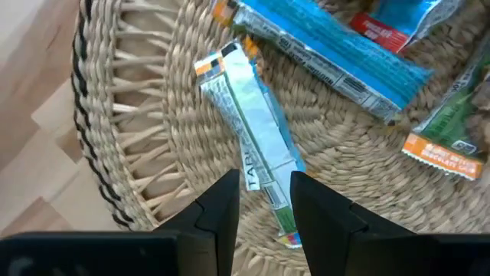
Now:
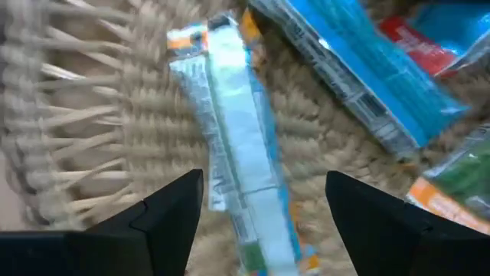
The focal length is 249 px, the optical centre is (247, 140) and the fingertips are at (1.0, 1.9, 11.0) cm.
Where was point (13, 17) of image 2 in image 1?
[91, 77]
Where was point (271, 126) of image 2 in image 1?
[282, 116]
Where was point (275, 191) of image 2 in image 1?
[294, 163]
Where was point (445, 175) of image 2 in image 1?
[430, 127]
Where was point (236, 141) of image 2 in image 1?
[258, 131]
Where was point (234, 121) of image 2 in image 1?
[253, 117]
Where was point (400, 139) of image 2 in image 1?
[383, 106]
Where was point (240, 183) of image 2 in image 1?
[266, 163]
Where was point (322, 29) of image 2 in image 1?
[303, 38]
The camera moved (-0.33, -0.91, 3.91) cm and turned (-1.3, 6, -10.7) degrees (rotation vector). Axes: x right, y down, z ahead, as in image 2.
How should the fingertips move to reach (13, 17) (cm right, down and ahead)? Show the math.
Same point in image 1: (91, 77)
Lens distortion: small
With the camera's turn undone = (91, 77) rotated by (1.3, -6, 10.7) degrees = (67, 33)
Shift in x = 67 − 13 = 54 px
Pixels from centre = 67 − 247 = -180 px
Depth = (focal length × move right − pixels from centre × move ahead) ÷ shift = (249 × (-0.33) − (-180) × 3.91) ÷ 54 = (-82.17 − (-703.8)) ÷ 54 = 621.63 ÷ 54 = 11.5 cm
Right of the camera = (x − centre x) × depth ÷ focal length = (13 − 247) × 11.5 ÷ 249 = -10.8 cm
Down from the camera = (y − centre y) × depth ÷ focal length = (17 − 140) × 11.5 ÷ 249 = -5.7 cm
From the fingertips = (right, down, depth) − fingertips = (-10.8, -5.7, 11.5) − (1.0, 1.9, 11.0) = (-11.8, -7.6, 0.5) cm
Between the fingers? no
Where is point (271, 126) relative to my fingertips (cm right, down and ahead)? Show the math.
Same point in image 1: (282, 116)
Lens distortion: small, but the parallax is too slight for a reliable depth
Estimated depth ≈ 11.9 cm
Right of the camera = (x − centre x) × depth ÷ focal length = (271 − 247) × 11.9 ÷ 249 = 1.1 cm
Down from the camera = (y − centre y) × depth ÷ focal length = (126 − 140) × 11.9 ÷ 249 = -0.7 cm
From the fingertips = (right, down, depth) − fingertips = (1.1, -0.7, 11.9) − (1.0, 1.9, 11.0) = (0.1, -2.6, 0.9) cm
Between the fingers? no
